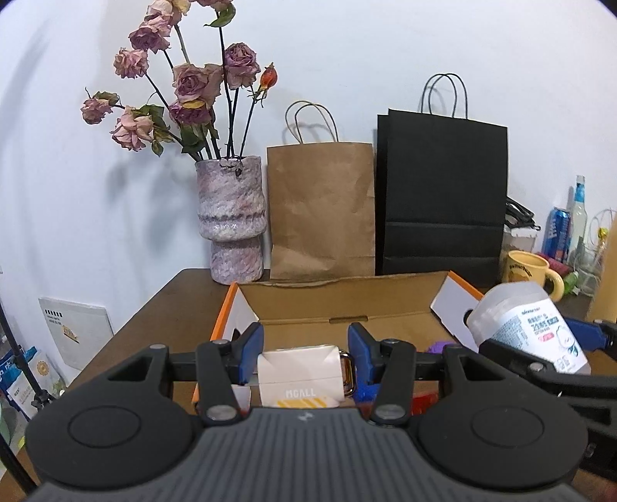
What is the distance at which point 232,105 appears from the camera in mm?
411

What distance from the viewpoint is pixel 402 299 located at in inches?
16.81

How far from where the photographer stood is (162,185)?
61.1cm

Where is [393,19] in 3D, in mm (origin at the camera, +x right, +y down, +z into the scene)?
(191, -523, 449)

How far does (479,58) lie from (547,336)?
667 mm

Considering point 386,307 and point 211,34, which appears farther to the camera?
point 211,34

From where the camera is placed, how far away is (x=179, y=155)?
23.13 inches

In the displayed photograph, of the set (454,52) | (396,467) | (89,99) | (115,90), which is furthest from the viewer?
(115,90)

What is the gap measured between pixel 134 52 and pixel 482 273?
79.5cm

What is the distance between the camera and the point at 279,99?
21.03 inches

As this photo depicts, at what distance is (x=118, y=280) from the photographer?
2.313 feet

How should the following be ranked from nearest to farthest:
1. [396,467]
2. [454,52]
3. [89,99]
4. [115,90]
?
1. [396,467]
2. [89,99]
3. [454,52]
4. [115,90]

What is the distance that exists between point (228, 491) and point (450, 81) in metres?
0.709

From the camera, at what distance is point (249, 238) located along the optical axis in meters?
0.542

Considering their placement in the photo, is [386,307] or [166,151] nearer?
[386,307]

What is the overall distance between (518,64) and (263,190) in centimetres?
72.1

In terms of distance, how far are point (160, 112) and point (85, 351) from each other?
3.009 feet

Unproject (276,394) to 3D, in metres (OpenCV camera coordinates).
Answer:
(-0.014, 0.062, 0.120)

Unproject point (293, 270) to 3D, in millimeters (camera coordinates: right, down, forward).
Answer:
(-27, 25, 573)

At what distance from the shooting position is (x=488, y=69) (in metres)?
0.466

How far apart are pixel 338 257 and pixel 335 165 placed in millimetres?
175

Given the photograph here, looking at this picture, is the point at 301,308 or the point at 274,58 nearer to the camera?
the point at 301,308

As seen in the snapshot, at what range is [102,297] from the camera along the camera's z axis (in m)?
0.729
